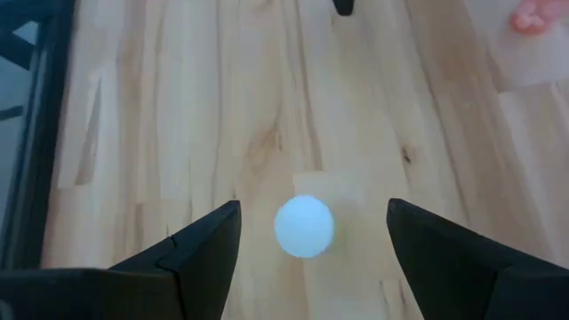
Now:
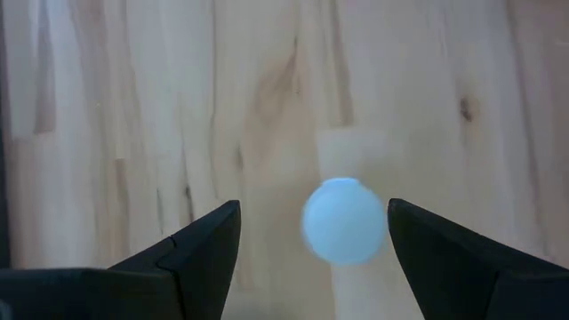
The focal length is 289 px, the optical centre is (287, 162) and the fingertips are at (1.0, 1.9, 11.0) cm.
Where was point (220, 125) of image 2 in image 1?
[220, 175]
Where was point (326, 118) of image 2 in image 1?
[302, 165]
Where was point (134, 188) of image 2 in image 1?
[148, 226]
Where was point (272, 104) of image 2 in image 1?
[260, 157]
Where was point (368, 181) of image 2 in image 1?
[336, 214]
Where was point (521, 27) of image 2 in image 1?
[439, 94]
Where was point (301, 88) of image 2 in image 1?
[282, 144]
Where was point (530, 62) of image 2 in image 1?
[448, 119]
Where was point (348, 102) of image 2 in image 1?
[318, 153]
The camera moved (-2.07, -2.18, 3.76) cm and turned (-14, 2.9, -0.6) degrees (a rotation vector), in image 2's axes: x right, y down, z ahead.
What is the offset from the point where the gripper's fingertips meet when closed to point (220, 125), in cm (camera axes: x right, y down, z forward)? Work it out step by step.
Same point in image 1: (220, 175)
Lens distortion: small
Without the rotation = (220, 175) rotated by (14, -2.9, 0.6) degrees = (203, 102)
Shift in y = 102 − 125 = -23 px
Pixels from centre = 102 − 162 = -60 px
Depth = (focal length × move down − pixels from centre × move ahead) ÷ shift = (289 × (-2.18) − (-60) × 3.76) ÷ (-23) = (-630.02 − (-225.6)) ÷ (-23) = -404.42 ÷ (-23) = 17.6 cm
Right of the camera = (x − centre x) × depth ÷ focal length = (220 − 287) × 17.6 ÷ 289 = -4.1 cm
Down from the camera = (y − centre y) × depth ÷ focal length = (125 − 162) × 17.6 ÷ 289 = -2.3 cm
From the fingertips = (right, down, depth) − fingertips = (-4.1, -2.3, 17.6) − (1.0, 1.9, 11.0) = (-5.1, -4.2, 6.6) cm
If I closed now, would that point be between the fingertips? no
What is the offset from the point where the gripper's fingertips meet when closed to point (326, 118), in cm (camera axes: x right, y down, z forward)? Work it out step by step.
Same point in image 1: (302, 165)
Lens distortion: small
Without the rotation = (302, 165) rotated by (14, -2.9, 0.6) degrees = (288, 93)
Shift in x = 288 − 326 = -38 px
Pixels from centre = 288 − 287 = 1 px
Depth = (focal length × move right − pixels from centre × move ahead) ÷ shift = (289 × (-2.07) − 1 × 3.76) ÷ (-38) = (-598.23 − 3.76) ÷ (-38) = -601.99 ÷ (-38) = 15.8 cm
Right of the camera = (x − centre x) × depth ÷ focal length = (326 − 287) × 15.8 ÷ 289 = 2.1 cm
Down from the camera = (y − centre y) × depth ÷ focal length = (118 − 162) × 15.8 ÷ 289 = -2.4 cm
From the fingertips = (right, down, depth) − fingertips = (2.1, -2.4, 15.8) − (1.0, 1.9, 11.0) = (1.1, -4.3, 4.8) cm
If I closed now, would that point be between the fingertips? no
